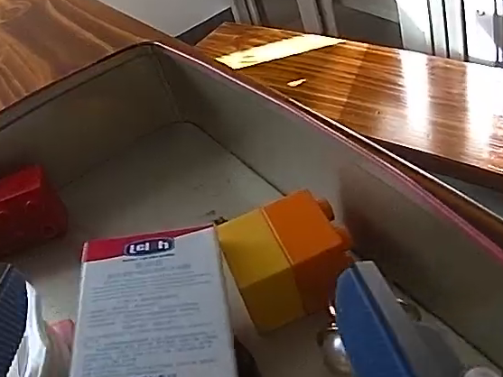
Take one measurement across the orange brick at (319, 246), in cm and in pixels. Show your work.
Physical size ≈ 2.1 cm
Edge pixels: (289, 259), (348, 235)
Size in pixels = sqrt((348 - 289)^2 + (259 - 235)^2) = 64 px
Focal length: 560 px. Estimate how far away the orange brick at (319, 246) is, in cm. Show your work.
Distance from the camera = focal length * physical size / size in pixels = 560 * 2.1 / 64 = 18.4 cm
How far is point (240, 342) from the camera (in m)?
0.191
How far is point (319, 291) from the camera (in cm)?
18.4
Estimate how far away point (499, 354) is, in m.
0.143
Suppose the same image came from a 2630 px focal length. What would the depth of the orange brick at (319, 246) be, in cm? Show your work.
Distance from the camera = focal length * physical size / size in pixels = 2630 * 2.1 / 64 = 86.3 cm
